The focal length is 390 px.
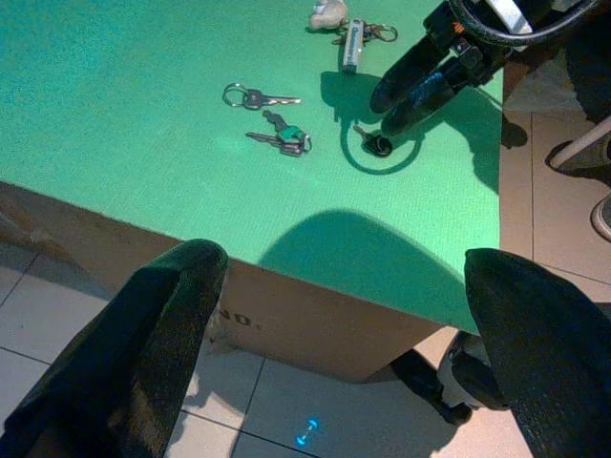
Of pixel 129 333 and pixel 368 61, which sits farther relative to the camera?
pixel 368 61

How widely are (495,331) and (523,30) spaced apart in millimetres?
191

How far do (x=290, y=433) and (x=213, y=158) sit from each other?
1.912ft

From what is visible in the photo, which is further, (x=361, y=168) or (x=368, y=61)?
(x=368, y=61)

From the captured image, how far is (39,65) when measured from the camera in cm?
33.0

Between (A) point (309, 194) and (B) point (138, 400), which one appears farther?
(A) point (309, 194)

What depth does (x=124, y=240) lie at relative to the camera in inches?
12.64

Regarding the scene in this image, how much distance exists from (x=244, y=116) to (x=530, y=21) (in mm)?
218

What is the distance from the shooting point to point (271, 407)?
72.0 cm

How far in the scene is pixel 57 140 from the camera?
29.5 centimetres

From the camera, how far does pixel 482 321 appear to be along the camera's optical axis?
0.094m

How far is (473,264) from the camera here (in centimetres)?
9.8

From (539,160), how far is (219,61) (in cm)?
106.6

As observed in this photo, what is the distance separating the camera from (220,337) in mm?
721

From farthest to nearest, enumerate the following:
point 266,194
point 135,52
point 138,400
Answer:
point 135,52 > point 266,194 > point 138,400

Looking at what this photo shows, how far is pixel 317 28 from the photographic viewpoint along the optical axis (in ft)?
1.321

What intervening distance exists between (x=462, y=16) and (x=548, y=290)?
0.617ft

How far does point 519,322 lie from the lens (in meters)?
0.077

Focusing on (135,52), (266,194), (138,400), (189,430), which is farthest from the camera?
(189,430)

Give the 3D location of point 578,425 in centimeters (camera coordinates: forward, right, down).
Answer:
(6.2, 4.3, 3.1)

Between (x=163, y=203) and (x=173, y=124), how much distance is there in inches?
3.06

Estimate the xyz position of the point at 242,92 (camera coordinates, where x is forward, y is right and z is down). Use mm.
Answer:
(348, -61, -128)

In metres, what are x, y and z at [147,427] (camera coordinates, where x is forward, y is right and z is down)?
(0.065, -0.027, 0.033)
